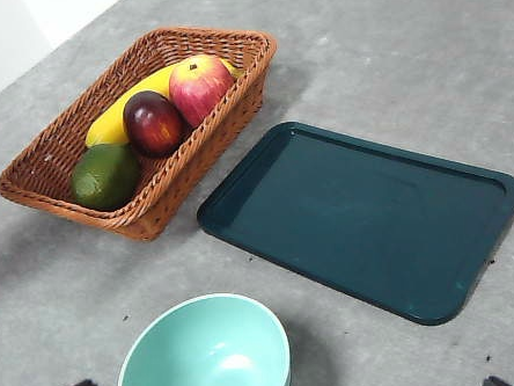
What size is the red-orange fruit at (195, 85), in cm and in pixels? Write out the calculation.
Physical size ≈ 6.7 cm
Edge pixels: (177, 108), (218, 57)
Size in pixels = √((218 - 177)² + (108 - 57)²) = 65 px
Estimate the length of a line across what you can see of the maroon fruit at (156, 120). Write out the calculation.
Physical size ≈ 5.7 cm
Edge pixels: (130, 139), (175, 108)
Size in pixels = √((175 - 130)² + (139 - 108)²) = 55 px
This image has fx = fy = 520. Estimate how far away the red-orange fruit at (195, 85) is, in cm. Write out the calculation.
Distance = focal length × physical size / size in pixels = 520 × 6.7 / 65 = 53.6 cm
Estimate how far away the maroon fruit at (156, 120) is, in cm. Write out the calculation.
Distance = focal length × physical size / size in pixels = 520 × 5.7 / 55 = 53.9 cm
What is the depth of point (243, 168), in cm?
54.0
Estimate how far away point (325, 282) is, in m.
0.431
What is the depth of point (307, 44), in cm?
66.4
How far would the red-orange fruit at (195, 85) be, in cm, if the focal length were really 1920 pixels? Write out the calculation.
Distance = focal length × physical size / size in pixels = 1920 × 6.7 / 65 = 197.9 cm
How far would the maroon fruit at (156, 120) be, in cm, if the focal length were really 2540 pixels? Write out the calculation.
Distance = focal length × physical size / size in pixels = 2540 × 5.7 / 55 = 263.2 cm
